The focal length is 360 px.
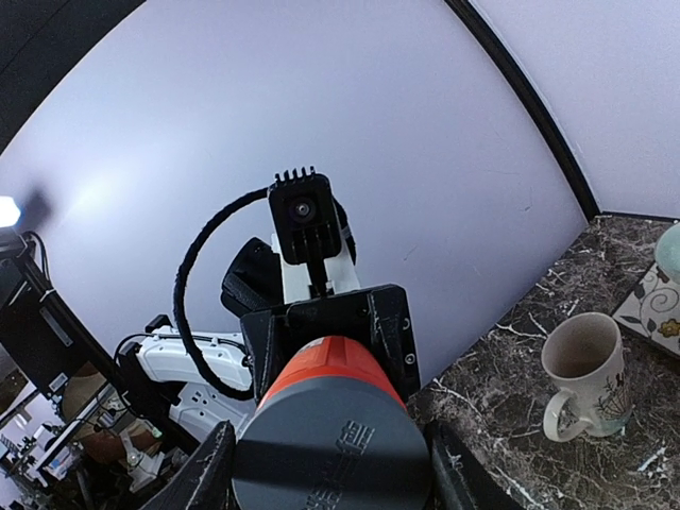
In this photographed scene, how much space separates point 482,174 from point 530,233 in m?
0.169

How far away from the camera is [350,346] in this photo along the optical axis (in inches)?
5.68

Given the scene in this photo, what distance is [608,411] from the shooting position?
11.33 inches

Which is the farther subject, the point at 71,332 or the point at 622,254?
the point at 71,332

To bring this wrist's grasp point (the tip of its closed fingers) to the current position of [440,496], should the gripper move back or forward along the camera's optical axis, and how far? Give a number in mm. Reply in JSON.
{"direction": "back", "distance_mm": 20}

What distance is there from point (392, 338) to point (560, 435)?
27.2 centimetres

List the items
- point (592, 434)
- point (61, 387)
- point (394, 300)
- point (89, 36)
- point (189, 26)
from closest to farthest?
1. point (394, 300)
2. point (592, 434)
3. point (189, 26)
4. point (61, 387)
5. point (89, 36)

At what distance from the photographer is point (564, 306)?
0.542m

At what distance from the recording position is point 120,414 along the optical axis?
74.1 cm

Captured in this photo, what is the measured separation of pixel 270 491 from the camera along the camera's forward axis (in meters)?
0.080

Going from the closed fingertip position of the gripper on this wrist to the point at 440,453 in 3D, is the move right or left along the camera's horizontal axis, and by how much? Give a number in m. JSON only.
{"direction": "right", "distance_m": 0.026}

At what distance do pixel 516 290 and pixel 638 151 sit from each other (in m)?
0.381

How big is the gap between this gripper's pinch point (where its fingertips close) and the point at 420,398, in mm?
604

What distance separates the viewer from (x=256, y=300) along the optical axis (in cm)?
29.5

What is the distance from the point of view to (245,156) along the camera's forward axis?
602 mm

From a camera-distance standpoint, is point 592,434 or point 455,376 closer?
point 592,434

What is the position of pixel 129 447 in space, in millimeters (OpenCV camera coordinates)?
(-733, 700, 1062)

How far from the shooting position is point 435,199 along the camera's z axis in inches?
25.80

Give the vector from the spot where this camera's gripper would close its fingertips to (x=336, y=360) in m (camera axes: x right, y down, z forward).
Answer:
(0.002, -0.018, 0.019)

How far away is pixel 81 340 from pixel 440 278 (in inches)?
28.11

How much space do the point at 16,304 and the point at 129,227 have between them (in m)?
0.387

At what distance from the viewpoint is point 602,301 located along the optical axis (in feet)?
1.569

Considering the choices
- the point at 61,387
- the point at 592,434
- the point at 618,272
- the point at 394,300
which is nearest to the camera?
the point at 394,300

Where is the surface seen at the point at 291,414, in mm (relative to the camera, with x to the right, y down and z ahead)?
(-9, 39, 83)

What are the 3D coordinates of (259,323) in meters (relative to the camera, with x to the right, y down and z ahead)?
(-0.039, 0.037, 0.196)

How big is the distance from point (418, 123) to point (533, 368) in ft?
1.544

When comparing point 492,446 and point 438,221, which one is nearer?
point 492,446
